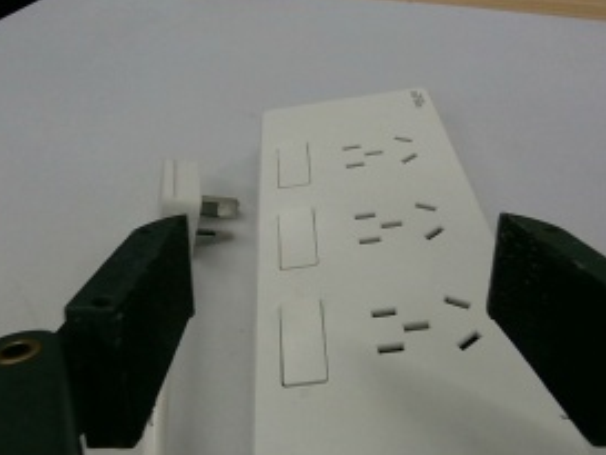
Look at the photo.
**Question:** How do the spot at column 418, row 276 and the plug at column 185, row 191 compare, which is closer to the camera? Use a full sentence.
**Answer:** Depth-wise, of the spot at column 418, row 276 and the plug at column 185, row 191, the nearer is the spot at column 418, row 276.

**Question:** The spot at column 427, row 127 or the spot at column 391, row 234, which one's closer? Use a full sentence.
**Answer:** Between the spot at column 391, row 234 and the spot at column 427, row 127, the one that comes first in depth is the spot at column 391, row 234.

**Question:** What distance separates the spot at column 289, row 318 from the plug at column 185, row 191? A rough figure will do. Use a full sentence.
**Answer:** In the real scene, the spot at column 289, row 318 and the plug at column 185, row 191 are separated by 3 inches, point to point.

**Question:** How far off is the spot at column 391, row 234 from the spot at column 107, row 398? A rough figure will do. Use a full sentence.
**Answer:** The real-world distance between the spot at column 107, row 398 and the spot at column 391, row 234 is approximately 5 inches.

**Question:** From the camera, how far is the spot at column 289, row 318? A rough figure will do. Use a full sentence.
**Answer:** From where the picture was taken, the spot at column 289, row 318 is about 6 inches away.

**Question:** How far do you reckon the spot at column 427, row 127 is from the spot at column 418, row 276? A rough figure will do. Reply in plain English.
**Answer:** Straight-line distance, the spot at column 427, row 127 to the spot at column 418, row 276: 3 inches.

